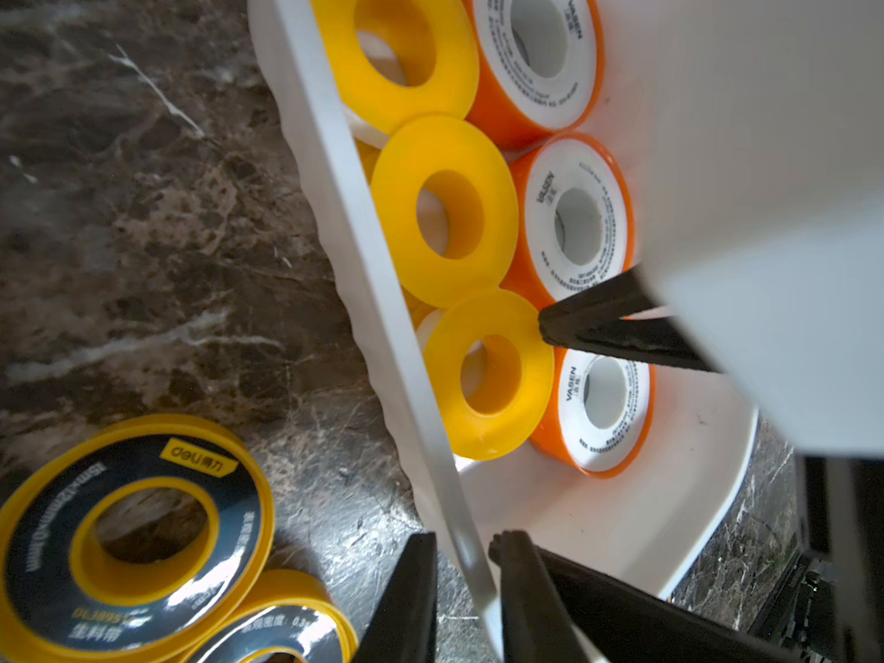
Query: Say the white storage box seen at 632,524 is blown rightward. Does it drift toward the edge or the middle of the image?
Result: the edge
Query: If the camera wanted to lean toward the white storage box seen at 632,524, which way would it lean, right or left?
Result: right
